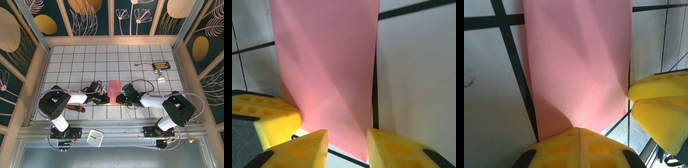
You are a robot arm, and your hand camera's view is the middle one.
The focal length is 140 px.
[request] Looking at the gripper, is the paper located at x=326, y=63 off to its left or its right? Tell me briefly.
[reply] Easy: left.
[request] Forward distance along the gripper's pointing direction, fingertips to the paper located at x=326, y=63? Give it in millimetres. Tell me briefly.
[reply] About 32mm, forward only.
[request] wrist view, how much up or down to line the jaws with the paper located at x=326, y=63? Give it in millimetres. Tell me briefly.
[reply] Nudge it 41mm up.
